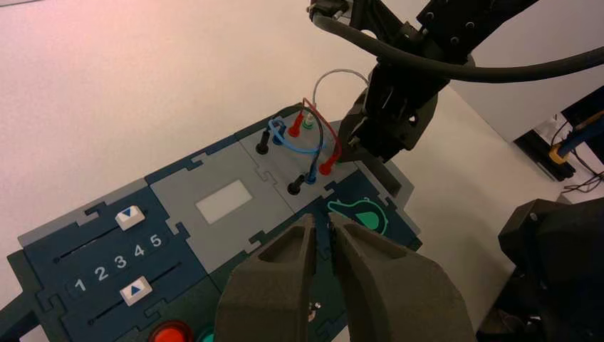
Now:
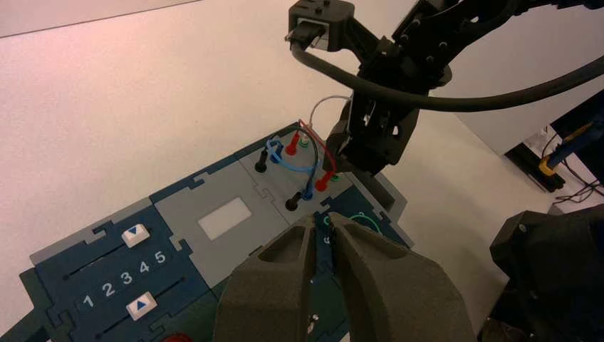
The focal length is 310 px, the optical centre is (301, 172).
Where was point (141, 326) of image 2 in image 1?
[135, 312]
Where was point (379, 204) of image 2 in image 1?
[385, 189]
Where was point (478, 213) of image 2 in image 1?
[485, 201]
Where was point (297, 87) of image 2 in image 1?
[301, 67]
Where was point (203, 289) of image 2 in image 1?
[200, 274]
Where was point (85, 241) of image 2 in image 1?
[76, 223]
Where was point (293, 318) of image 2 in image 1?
on the gripper
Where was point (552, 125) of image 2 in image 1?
[563, 112]
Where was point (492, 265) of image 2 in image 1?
[499, 254]
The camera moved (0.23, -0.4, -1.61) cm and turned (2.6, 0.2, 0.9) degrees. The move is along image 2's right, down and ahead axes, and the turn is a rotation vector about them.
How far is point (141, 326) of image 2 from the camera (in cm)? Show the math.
Same point in image 1: (135, 312)
Lens distortion: small
Corrected for the turn = (135, 312) rotated by (-2.6, -0.2, -0.9) degrees = (132, 332)
Shift in x = 132 - 141 = -9 px, too small to triangulate
Depth: about 24.7 cm
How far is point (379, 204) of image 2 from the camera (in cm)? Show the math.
Same point in image 1: (385, 189)
Lens distortion: small
Corrected for the turn = (385, 189) rotated by (-2.6, -0.2, -0.9) degrees = (384, 202)
Shift in x = 384 - 379 = 5 px, too small to triangulate
Depth: about 37.5 cm
